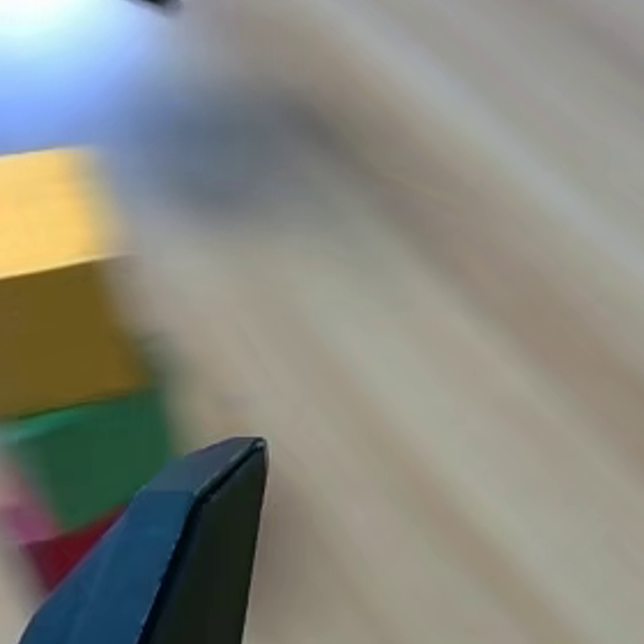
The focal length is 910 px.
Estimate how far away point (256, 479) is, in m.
0.12
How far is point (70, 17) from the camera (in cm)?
46.7
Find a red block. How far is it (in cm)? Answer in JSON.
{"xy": [49, 550], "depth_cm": 22.3}
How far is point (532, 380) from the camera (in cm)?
33.6
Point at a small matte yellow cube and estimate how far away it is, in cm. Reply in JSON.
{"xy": [3, 244], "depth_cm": 17.8}
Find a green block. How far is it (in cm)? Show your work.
Pixel: (88, 454)
Edge pixels: (23, 478), (171, 444)
Apparent size = √((171 - 23)² + (478 - 444)²) = 152 px
Physical size ≈ 3.5 cm
Distance from the camera = focal length × physical size / apparent size = 910 × 3.5 / 152 = 21.0 cm
